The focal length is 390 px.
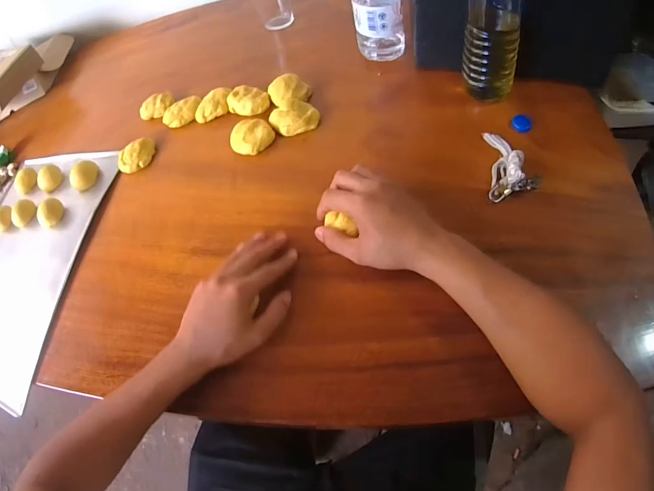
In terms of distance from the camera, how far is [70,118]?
0.683 metres

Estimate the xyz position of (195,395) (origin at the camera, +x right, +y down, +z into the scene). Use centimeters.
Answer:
(-13.3, 15.6, 37.0)

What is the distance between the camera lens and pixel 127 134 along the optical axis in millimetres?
604

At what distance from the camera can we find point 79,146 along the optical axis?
24.27 inches

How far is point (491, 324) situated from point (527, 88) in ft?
1.399

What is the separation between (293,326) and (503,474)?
2.823 feet

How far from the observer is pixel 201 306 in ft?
1.205

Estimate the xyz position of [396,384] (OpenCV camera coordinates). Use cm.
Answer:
(6.8, 13.1, 35.2)

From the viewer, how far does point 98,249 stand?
1.601ft

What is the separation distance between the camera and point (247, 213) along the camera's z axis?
1.559 feet

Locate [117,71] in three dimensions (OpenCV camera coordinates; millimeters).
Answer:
(-455, -391, 721)

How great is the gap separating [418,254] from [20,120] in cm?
100.6

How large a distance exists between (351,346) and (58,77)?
1019 millimetres

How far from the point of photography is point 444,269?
36.0 centimetres

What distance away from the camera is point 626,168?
17.08 inches

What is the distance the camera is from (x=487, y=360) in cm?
35.5
